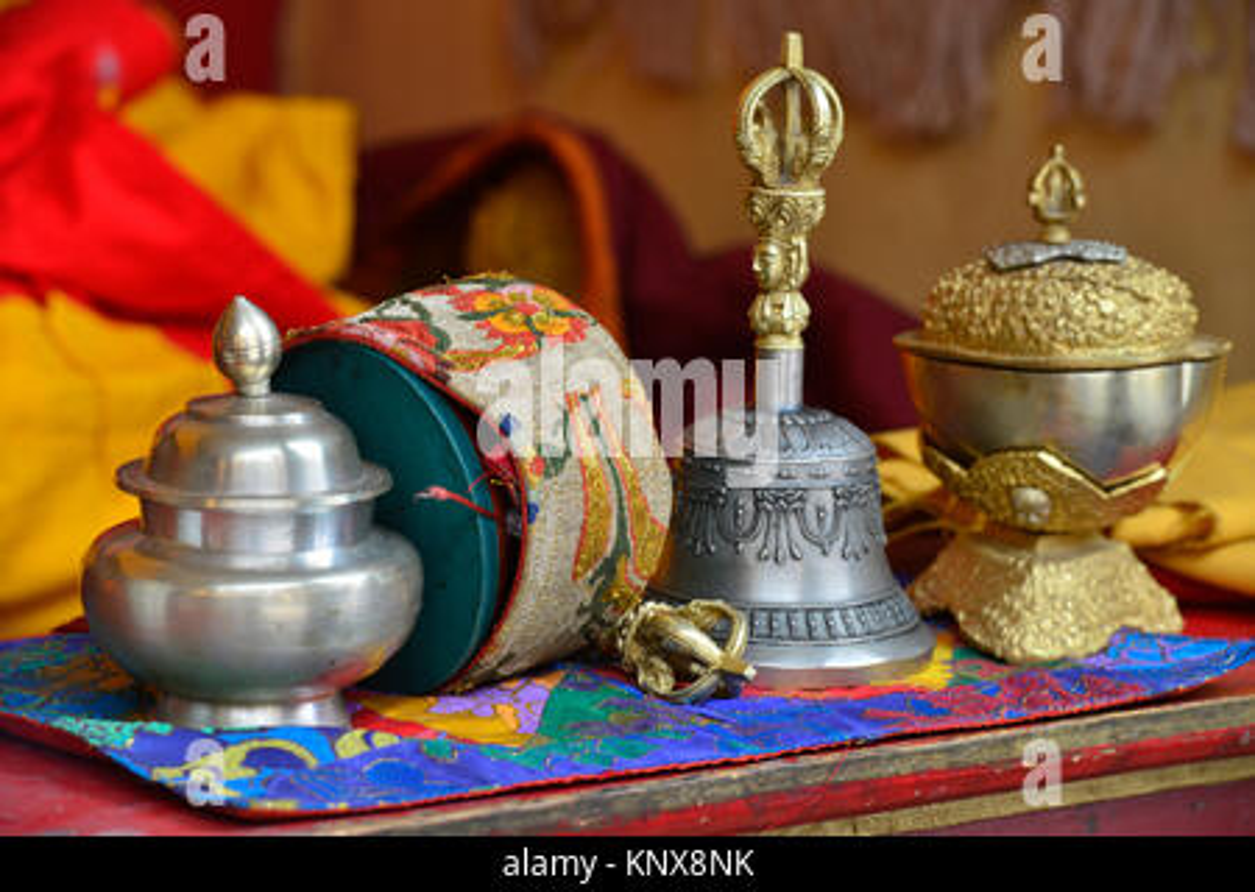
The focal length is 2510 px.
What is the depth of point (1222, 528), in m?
0.824
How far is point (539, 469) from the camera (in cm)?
66.9
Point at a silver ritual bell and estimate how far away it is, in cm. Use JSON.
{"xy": [790, 452], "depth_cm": 71.9}
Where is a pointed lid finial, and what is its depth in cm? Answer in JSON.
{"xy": [246, 347], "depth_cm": 64.1}
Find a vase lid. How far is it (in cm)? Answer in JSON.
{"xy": [1061, 296], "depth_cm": 73.1}
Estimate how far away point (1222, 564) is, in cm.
81.7
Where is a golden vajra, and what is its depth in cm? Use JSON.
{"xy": [787, 188], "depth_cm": 71.6}
